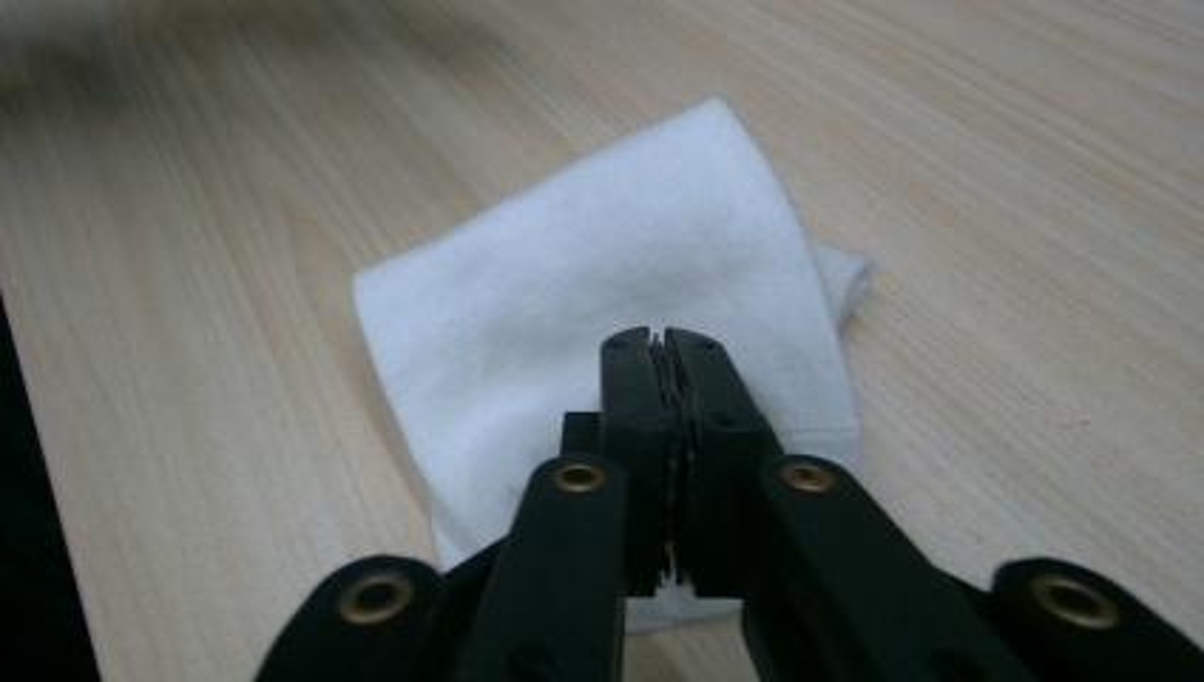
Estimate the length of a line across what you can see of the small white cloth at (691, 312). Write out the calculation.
Real span: about 9.6 cm
Opposite edges: (394, 413), (860, 256)
Span in the image = sqrt((860 - 394)^2 + (413 - 256)^2) = 492 px
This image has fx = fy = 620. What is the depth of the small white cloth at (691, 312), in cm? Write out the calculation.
Distance = focal length * real span / span in the image = 620 * 9.6 / 492 = 12.1 cm
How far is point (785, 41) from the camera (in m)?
0.17
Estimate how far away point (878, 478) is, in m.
0.11
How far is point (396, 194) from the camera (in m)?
0.15
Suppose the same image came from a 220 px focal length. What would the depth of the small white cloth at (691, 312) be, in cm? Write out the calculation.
Distance = focal length * real span / span in the image = 220 * 9.6 / 492 = 4.3 cm
